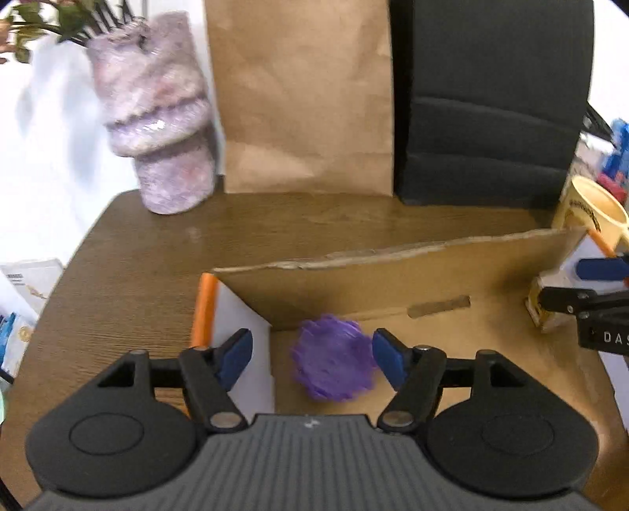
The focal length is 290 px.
<question>Measure the straight-line distance from the spot at (138, 274) to the spot at (76, 295). Report lengths in m. No need to be exact. Format: JSON</question>
<answer>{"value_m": 0.09}</answer>
<question>As seen in the photo, which lies farther from the camera: the spot at (138, 274) or the spot at (175, 377)? Format: JSON</question>
<answer>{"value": "spot at (138, 274)"}</answer>
<question>How far into the scene is the spot at (316, 32), counting from the camera in m? No need to be exact. Format: JSON</question>
<answer>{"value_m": 0.23}</answer>
<question>Looking at this photo, what's the depth of the spot at (254, 20) in m? No need to be exact. Format: JSON</question>
<answer>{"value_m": 0.23}</answer>
<question>what is distance of the spot at (350, 268) to the camera
Report lengths in m. No need to be exact. Format: JSON</question>
<answer>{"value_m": 0.18}</answer>
